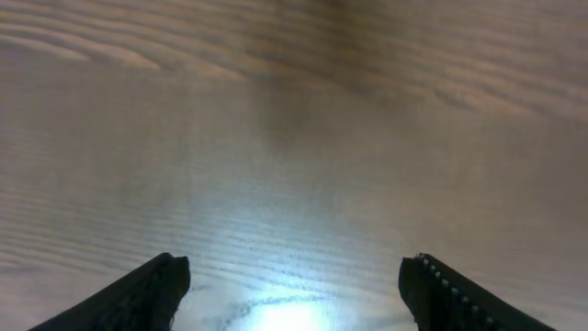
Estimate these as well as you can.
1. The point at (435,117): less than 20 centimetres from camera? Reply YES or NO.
NO
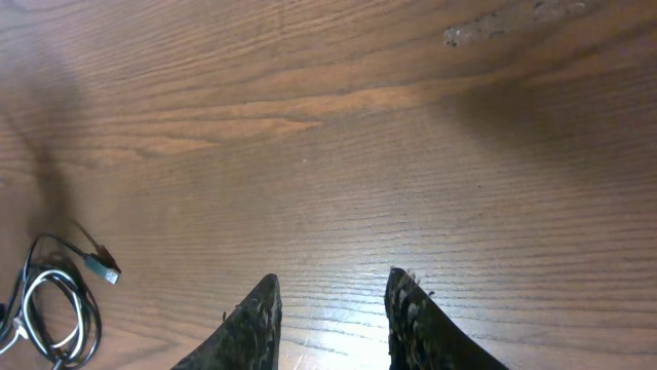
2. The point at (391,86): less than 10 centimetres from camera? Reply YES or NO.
NO
